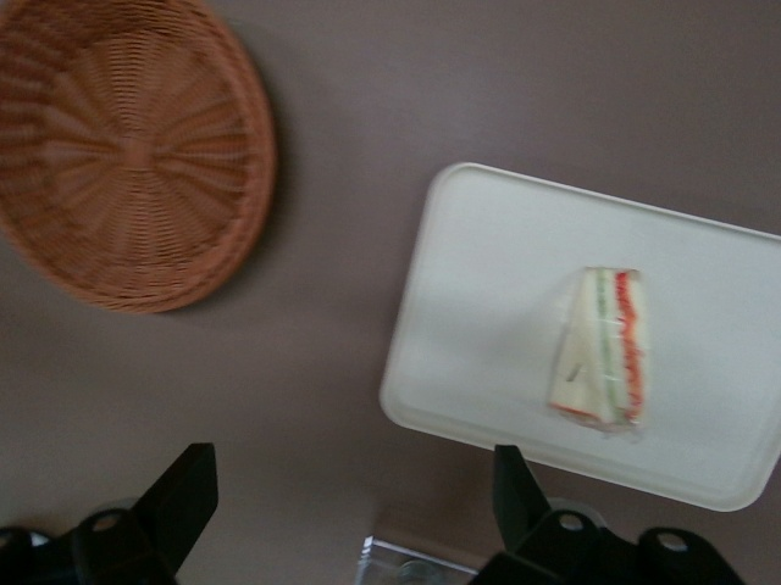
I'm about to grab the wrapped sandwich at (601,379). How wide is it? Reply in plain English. The width across the wrapped sandwich at (601,379) works out to 7.5 cm.
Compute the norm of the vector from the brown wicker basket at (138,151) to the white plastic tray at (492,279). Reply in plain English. distance from the brown wicker basket at (138,151) to the white plastic tray at (492,279) is roughly 36.0 cm
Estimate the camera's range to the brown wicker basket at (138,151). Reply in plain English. Looking through the camera, the brown wicker basket at (138,151) is about 45.1 cm away.
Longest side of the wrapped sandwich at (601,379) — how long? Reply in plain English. Tip to tip, the wrapped sandwich at (601,379) measures about 14.5 cm.
